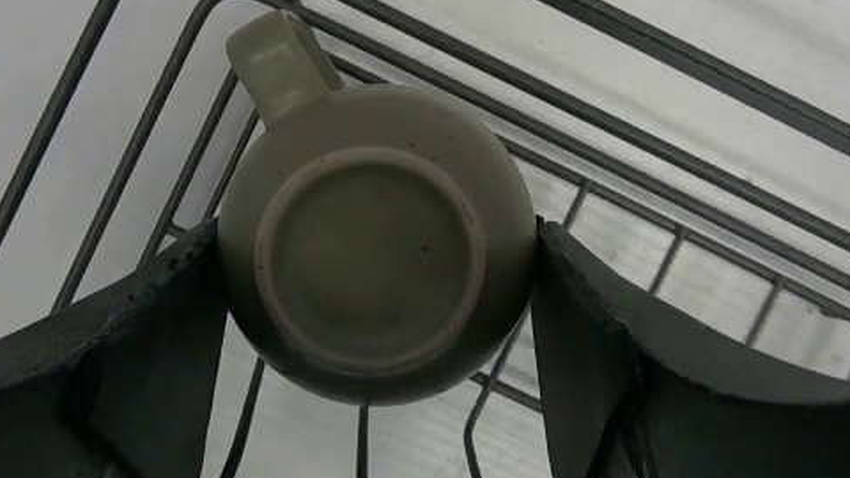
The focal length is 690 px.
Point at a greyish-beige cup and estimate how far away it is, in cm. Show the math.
Pixel: (376, 234)
Edges: (368, 403), (384, 85)
Apparent size = √((384 − 368)² + (403 − 85)²) = 318 px
Real size ≈ 5.8 cm
Distance from the camera = focal length × real size / apparent size = 690 × 5.8 / 318 = 12.6 cm
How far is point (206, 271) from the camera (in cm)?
13.4
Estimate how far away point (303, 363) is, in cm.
12.0
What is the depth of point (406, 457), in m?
0.21
